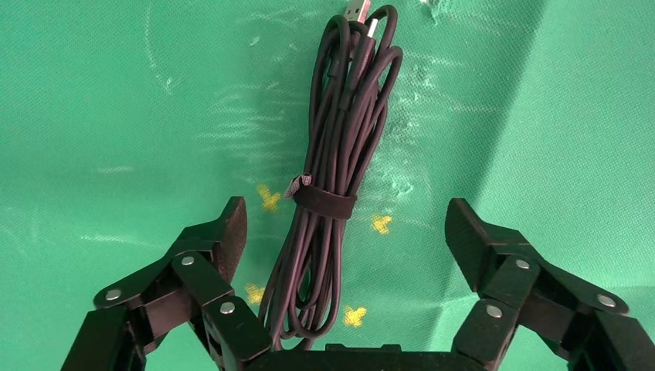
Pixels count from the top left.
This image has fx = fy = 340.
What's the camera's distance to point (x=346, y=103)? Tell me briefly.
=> About 14.2 cm.
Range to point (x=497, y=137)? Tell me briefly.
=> It's 17.4 cm away.
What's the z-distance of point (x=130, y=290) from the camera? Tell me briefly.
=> Somewhere near 9.6 cm.
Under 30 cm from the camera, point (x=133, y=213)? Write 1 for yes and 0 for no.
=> 1
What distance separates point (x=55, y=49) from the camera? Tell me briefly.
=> It's 16.5 cm away.
